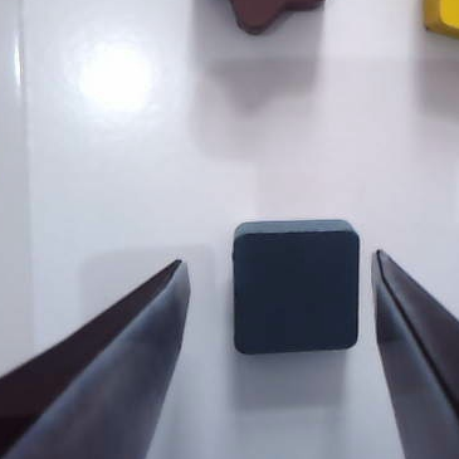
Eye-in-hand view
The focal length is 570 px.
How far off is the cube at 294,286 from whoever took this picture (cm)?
15.1 cm
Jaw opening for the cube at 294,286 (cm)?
3.3 cm
